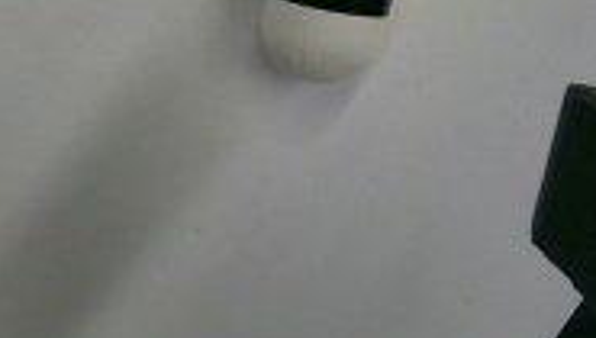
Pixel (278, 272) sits 176 millimeters from the camera.
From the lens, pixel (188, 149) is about 164 millimeters away.
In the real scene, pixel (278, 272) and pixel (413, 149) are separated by 46 millimeters, point to point.
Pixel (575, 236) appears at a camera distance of 97 millimeters.
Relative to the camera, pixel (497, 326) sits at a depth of 200 millimeters.
